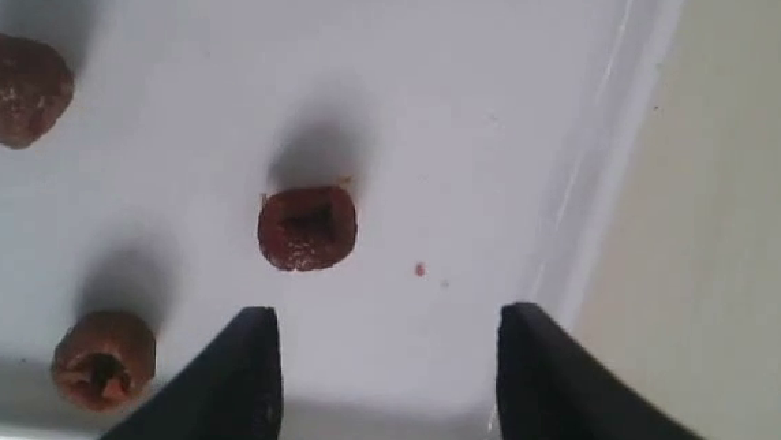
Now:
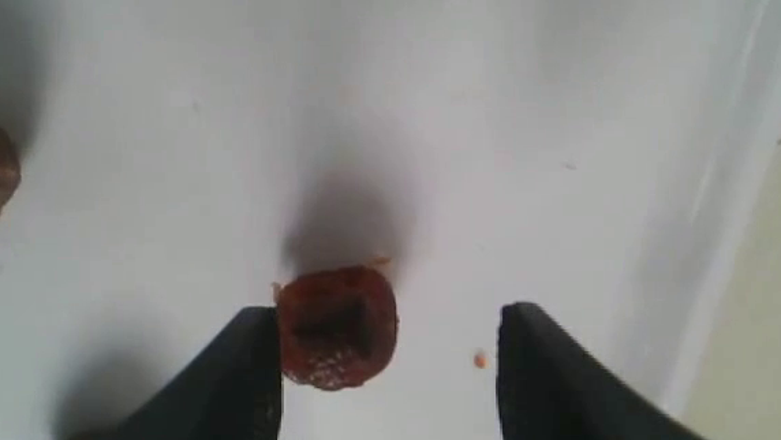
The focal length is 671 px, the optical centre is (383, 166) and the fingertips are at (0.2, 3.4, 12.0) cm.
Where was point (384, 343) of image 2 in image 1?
[346, 236]
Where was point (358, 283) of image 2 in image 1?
[327, 192]
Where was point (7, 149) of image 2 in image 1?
[69, 71]
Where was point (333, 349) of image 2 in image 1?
[307, 235]
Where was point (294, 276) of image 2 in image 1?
[277, 190]
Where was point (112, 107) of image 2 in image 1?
[147, 46]
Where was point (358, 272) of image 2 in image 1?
[327, 189]
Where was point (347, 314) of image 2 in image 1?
[318, 213]
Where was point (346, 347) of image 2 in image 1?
[317, 234]
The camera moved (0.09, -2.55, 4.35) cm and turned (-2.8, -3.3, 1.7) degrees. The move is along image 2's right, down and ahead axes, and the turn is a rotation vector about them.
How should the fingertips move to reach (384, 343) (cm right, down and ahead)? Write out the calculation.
Match in image 1: (346, 236)
Lens distortion: small
Corrected for the turn = (346, 236) rotated by (2.8, 3.3, -1.7) degrees = (386, 203)
Shift in y = 203 - 343 = -140 px
Pixels from centre = 203 - 166 = 37 px
Depth = (focal length * move down - pixels from centre * move ahead) / shift = (671 * (-2.55) - 37 * 4.35) / (-140) = (-1711.05 - 160.95) / (-140) = -1872 / (-140) = 13.4 cm
Right of the camera = (x - centre x) * depth / focal length = (384 - 383) * 13.4 / 671 = 0.0 cm
Down from the camera = (y - centre y) * depth / focal length = (343 - 166) * 13.4 / 671 = 3.5 cm
From the fingertips = (right, down, depth) - fingertips = (0.0, 3.5, 13.4) - (0.2, 3.4, 12.0) = (-0.2, 0.1, 1.4) cm
Between the fingers? maybe
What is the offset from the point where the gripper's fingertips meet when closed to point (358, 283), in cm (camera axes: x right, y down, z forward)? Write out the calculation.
Match in image 1: (327, 192)
Lens distortion: small
Corrected for the turn = (327, 192) rotated by (2.8, 3.3, -1.7) degrees = (366, 160)
Shift in y = 160 - 283 = -123 px
Pixels from centre = 160 - 166 = -6 px
Depth = (focal length * move down - pixels from centre * move ahead) / shift = (671 * (-2.55) - (-6) * 4.35) / (-123) = (-1711.05 - (-26.1)) / (-123) = -1684.95 / (-123) = 13.7 cm
Right of the camera = (x - centre x) * depth / focal length = (358 - 383) * 13.7 / 671 = -0.5 cm
Down from the camera = (y - centre y) * depth / focal length = (283 - 166) * 13.7 / 671 = 2.4 cm
From the fingertips = (right, down, depth) - fingertips = (-0.5, 2.4, 13.7) - (0.2, 3.4, 12.0) = (-0.7, -1.0, 1.7) cm
Between the fingers? no
